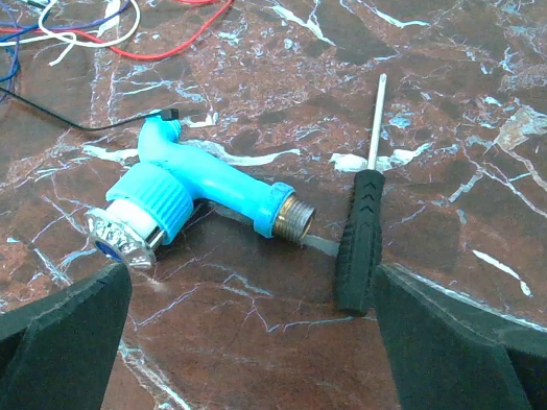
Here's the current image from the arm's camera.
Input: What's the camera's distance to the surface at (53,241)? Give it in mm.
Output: Looks like 208 mm.
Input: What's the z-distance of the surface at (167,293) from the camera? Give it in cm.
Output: Looks like 19.6 cm.
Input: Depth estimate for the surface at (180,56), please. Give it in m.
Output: That's 0.264 m.
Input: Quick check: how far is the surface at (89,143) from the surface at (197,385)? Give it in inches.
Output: That's roughly 5.9 in.
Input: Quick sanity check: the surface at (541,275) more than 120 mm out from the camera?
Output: yes
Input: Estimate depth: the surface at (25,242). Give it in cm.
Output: About 20.8 cm from the camera.
